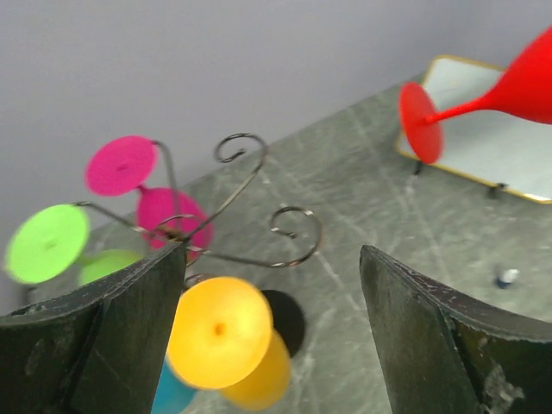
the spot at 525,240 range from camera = 59.1 cm
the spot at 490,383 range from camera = 6.4 cm
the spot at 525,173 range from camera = 61.2 cm
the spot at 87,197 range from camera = 64.6 cm
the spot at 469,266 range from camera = 57.6 cm
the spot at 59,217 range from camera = 30.3 cm
